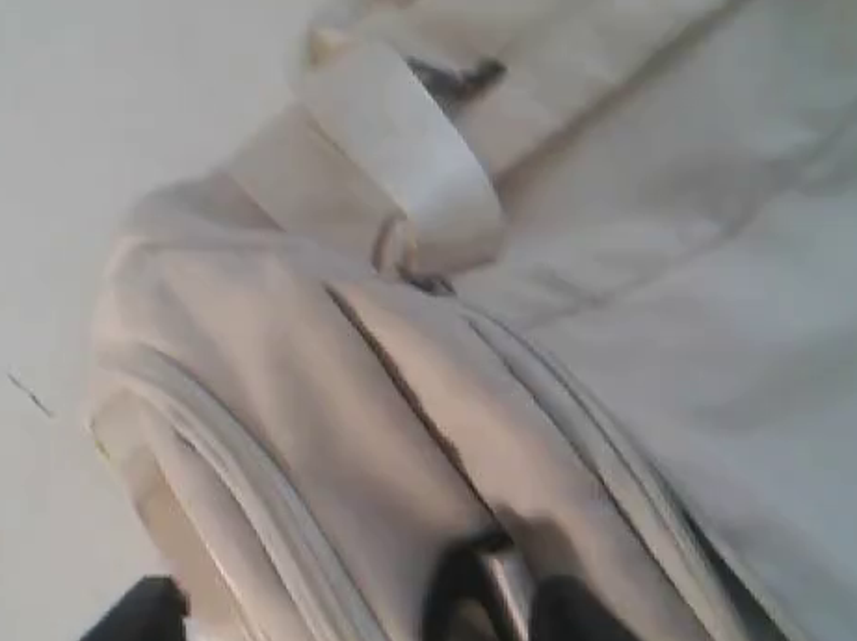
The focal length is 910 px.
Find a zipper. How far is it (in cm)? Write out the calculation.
Pixel: (344, 627)
Edges: (312, 632), (361, 598)
Apparent size = √((361 − 312)² + (632 − 598)²) = 60 px
Real size ≈ 1.3 cm
Distance from the camera = focal length × real size / apparent size = 910 × 1.3 / 60 = 19.7 cm
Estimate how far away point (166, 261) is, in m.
0.256
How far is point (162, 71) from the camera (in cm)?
45.0
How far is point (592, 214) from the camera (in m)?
0.340
